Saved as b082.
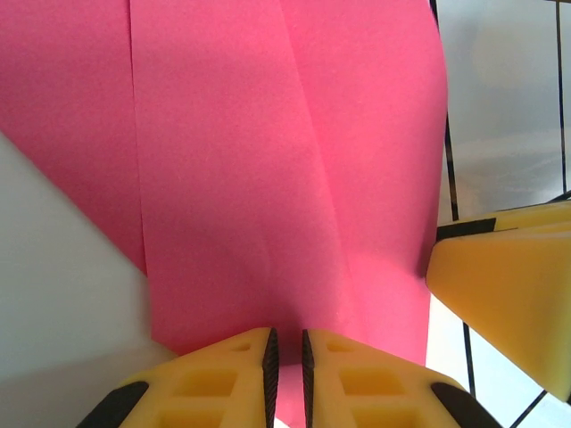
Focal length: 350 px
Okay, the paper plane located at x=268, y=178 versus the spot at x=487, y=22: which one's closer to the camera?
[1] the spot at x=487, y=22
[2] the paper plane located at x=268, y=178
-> 2
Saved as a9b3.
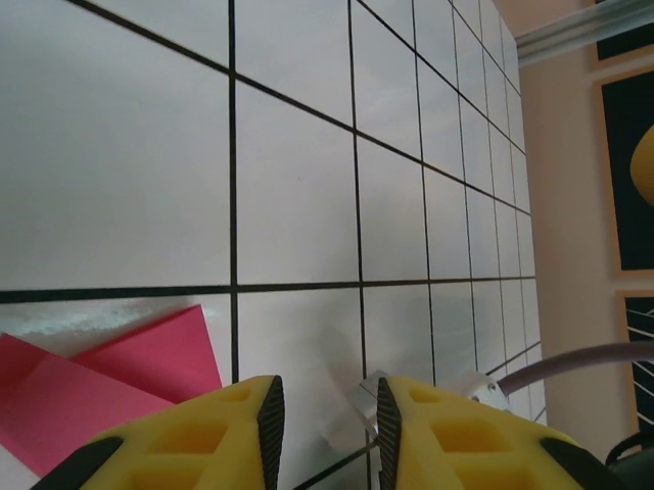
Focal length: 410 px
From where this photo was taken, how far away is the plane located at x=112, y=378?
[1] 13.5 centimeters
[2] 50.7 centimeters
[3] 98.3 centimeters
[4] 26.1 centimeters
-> 1
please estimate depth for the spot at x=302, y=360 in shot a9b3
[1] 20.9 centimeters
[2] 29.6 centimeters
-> 1
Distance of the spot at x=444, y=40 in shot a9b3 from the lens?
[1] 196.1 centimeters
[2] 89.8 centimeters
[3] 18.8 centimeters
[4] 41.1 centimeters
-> 4
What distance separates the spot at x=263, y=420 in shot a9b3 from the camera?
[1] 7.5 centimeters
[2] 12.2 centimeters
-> 1
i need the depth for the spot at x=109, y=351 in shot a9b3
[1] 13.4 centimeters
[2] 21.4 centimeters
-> 1
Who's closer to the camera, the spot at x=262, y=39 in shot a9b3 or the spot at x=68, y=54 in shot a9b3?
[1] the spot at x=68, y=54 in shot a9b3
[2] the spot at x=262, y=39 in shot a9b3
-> 1
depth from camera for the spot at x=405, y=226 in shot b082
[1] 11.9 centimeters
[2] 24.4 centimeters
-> 1
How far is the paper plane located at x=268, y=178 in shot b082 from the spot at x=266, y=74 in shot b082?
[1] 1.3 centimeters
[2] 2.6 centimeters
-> 2
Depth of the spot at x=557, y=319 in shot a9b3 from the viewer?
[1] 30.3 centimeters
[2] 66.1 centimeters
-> 2
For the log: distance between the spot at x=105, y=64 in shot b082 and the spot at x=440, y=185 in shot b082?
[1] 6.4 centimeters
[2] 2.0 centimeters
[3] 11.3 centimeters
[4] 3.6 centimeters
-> 3
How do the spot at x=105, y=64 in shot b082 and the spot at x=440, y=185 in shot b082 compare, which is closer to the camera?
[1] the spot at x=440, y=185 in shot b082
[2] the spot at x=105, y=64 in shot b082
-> 2
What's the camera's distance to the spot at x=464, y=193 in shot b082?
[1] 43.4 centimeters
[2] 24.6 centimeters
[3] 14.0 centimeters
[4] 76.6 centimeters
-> 3
